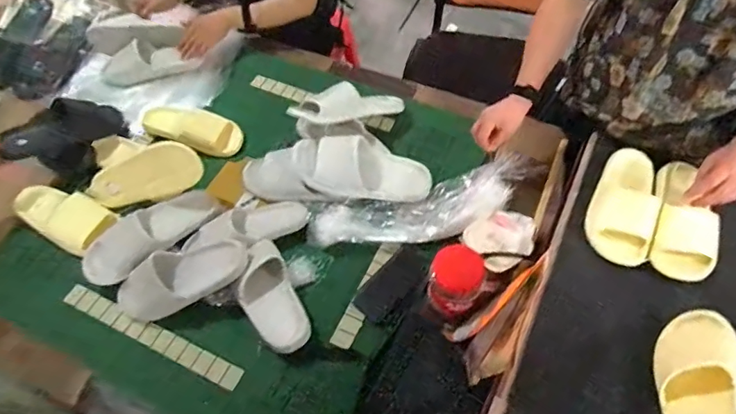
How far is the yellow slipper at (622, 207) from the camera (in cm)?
91.1
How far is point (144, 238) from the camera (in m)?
0.98
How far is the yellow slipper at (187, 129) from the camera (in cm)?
119.4
